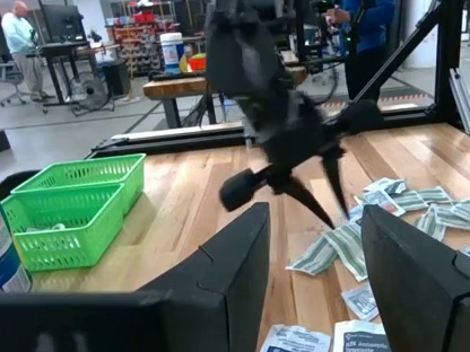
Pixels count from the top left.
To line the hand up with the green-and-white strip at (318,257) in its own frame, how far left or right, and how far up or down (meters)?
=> The gripper should go 0.020 m right and 0.175 m down.
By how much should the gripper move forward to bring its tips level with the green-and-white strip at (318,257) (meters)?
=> About 0.237 m, forward only.
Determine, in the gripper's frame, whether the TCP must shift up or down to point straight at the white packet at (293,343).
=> In the gripper's frame, pointing straight at the white packet at (293,343) requires the gripper to move down.
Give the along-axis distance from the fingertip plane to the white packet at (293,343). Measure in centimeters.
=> 12.8 cm forward.
